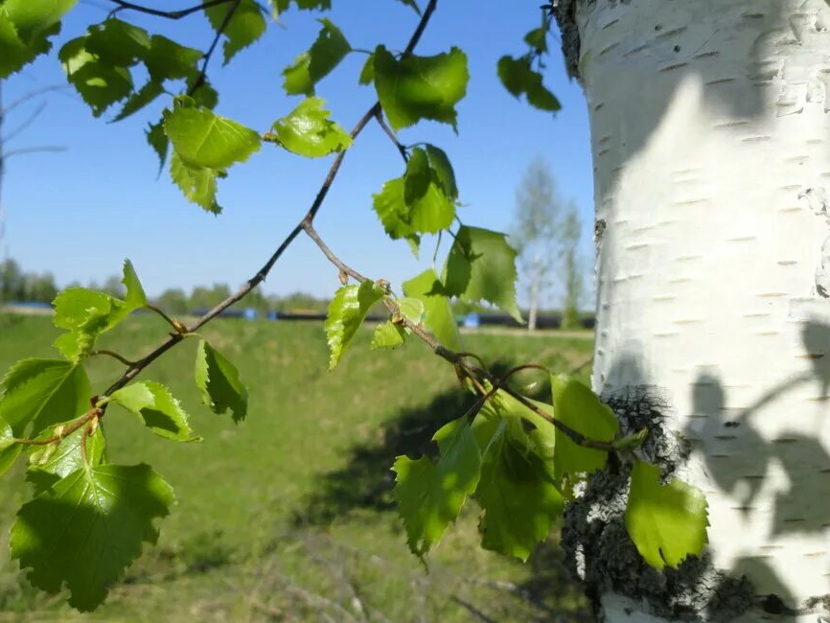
* **depth to the green leaf at (89, 529):** 24 cm
* **the spot at (795, 307) / the green leaf at (89, 529) distance:** 21 cm
* **point-to-point distance the spot at (647, 353)–the cluster of young leaves at (73, 449):** 17 cm
* **estimated depth of the cluster of young leaves at (73, 449):** 24 cm
* **the spot at (647, 353) observed depth:** 29 cm
* **the spot at (665, 417) depth from viewpoint:** 28 cm
* **Distance (the spot at (665, 417), the spot at (650, 14)):** 12 cm
